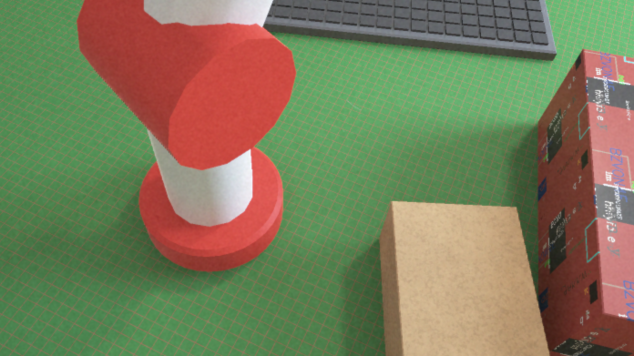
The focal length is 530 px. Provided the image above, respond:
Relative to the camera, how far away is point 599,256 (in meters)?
0.352

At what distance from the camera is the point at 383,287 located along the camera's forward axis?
429mm

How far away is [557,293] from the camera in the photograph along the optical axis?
0.403 metres

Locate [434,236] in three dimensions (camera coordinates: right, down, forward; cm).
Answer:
(8.6, 4.3, 39.6)

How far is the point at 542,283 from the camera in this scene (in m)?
0.436

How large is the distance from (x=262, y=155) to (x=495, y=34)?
0.311 m

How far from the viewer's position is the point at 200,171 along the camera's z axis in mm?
357

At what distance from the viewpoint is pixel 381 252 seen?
446 mm

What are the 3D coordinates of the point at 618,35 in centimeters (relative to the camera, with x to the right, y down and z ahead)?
(34.9, -16.4, 63.5)

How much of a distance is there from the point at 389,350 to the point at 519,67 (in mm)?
362

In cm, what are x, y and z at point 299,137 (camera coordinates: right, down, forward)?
(-1.7, -4.0, 52.0)

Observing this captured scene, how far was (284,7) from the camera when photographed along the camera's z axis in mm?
604

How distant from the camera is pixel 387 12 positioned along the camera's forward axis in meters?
0.610

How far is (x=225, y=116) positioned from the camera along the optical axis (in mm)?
302
